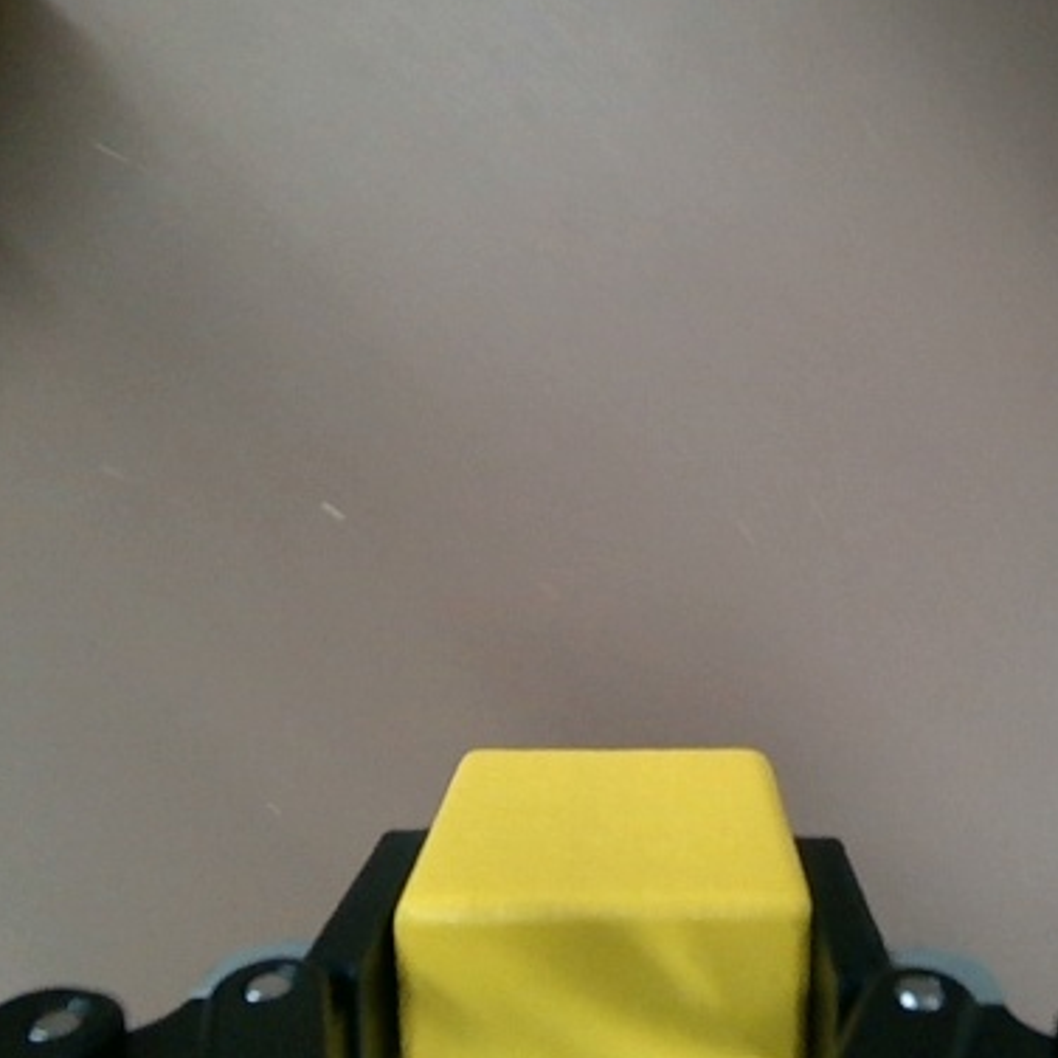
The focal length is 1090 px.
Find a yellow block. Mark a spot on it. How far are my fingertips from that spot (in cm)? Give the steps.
Where the fingertips would meet: at (622, 896), depth ≈ 16.4 cm
Yellow block: at (603, 929), depth ≈ 12.5 cm
Forward = object depth - fingertip depth = 12.5 - 16.4 = -3.9 cm
Right of the fingertips ≈ 0.0 cm
Down from the fingertips ≈ -1.0 cm
Distance = √(forward² + right² + down²) = √((-3.9)² + 0.0² + (-1.0)²) = 4.0 cm
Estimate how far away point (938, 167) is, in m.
0.485
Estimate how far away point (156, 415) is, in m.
0.493
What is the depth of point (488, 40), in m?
0.476
